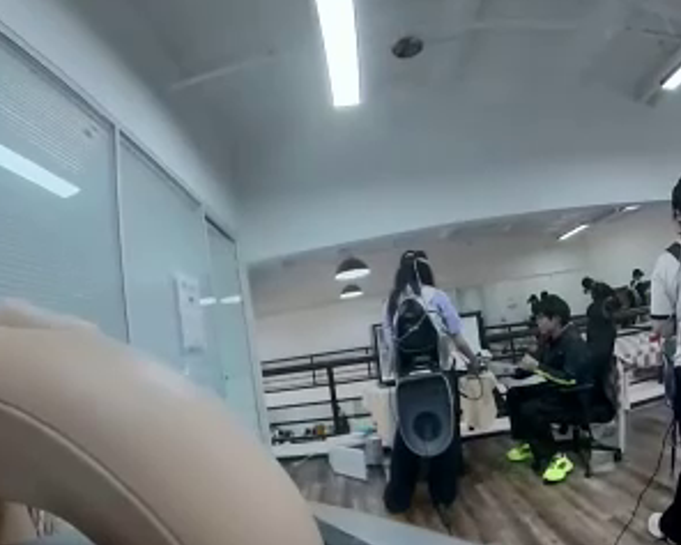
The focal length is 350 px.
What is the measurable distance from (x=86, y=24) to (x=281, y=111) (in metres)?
2.30

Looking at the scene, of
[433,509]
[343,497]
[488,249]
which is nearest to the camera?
[433,509]

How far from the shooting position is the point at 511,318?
542.6cm

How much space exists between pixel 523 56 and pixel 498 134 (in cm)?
86.9

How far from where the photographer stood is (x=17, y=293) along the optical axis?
735mm

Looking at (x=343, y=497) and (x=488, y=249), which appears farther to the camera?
(x=488, y=249)

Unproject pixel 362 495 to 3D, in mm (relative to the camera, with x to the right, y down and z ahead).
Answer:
(234, 1628, 2297)

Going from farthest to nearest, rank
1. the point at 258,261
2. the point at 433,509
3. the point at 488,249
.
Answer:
1. the point at 488,249
2. the point at 258,261
3. the point at 433,509

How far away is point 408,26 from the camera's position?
2941 mm

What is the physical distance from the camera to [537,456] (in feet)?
7.60

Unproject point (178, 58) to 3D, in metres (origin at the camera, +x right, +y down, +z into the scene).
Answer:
(-1.230, -1.838, 2.511)

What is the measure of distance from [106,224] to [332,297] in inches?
172.57

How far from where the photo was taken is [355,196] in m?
3.75

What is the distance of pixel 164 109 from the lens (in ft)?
6.95

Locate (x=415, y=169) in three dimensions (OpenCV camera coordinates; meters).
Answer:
(0.812, -1.102, 3.810)

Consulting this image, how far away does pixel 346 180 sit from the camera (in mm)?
3787

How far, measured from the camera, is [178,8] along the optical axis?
213.0 centimetres

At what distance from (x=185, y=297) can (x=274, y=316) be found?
378.0 centimetres

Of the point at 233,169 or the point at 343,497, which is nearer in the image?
the point at 343,497

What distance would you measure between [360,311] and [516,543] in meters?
4.11

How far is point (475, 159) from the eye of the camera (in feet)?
12.56

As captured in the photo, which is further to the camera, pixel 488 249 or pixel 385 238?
pixel 488 249

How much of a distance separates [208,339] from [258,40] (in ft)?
8.13
